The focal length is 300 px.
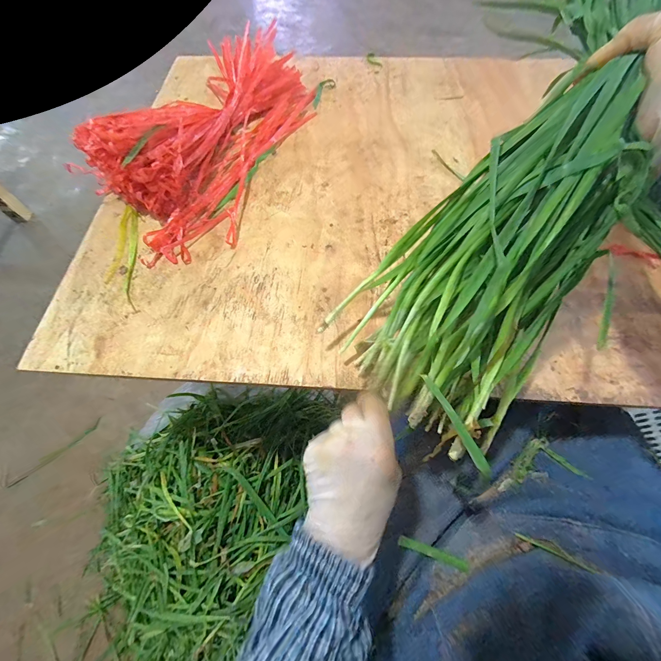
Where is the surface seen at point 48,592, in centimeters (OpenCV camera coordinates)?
(-53.7, 50.0, 57.4)

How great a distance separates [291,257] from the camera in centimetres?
36.4

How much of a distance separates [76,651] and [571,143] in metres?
1.066

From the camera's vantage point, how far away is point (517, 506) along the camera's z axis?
1.055 feet

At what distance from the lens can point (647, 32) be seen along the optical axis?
194mm

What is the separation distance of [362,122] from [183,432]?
59.6 centimetres

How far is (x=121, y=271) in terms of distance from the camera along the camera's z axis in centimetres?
35.7

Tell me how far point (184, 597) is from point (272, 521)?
14.9 centimetres

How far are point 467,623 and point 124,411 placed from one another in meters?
0.834

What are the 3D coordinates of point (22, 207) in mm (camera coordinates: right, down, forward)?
(-1061, -423, 1037)

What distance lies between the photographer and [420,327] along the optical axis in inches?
9.71

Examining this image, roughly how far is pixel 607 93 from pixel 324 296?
0.865 feet

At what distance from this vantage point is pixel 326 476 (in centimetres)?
21.9

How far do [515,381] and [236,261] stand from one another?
0.318m

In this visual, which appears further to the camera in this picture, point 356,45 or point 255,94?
point 356,45

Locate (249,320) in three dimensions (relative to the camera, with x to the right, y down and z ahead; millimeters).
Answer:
(-89, -11, 328)

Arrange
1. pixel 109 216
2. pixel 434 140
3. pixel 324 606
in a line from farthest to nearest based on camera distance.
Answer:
pixel 434 140, pixel 109 216, pixel 324 606

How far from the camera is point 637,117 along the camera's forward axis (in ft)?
0.669

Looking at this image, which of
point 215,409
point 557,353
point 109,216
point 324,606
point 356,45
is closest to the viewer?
point 324,606

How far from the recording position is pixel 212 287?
1.140ft

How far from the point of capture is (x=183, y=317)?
1.087ft

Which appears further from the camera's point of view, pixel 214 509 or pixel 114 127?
pixel 214 509

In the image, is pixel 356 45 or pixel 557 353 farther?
pixel 356 45
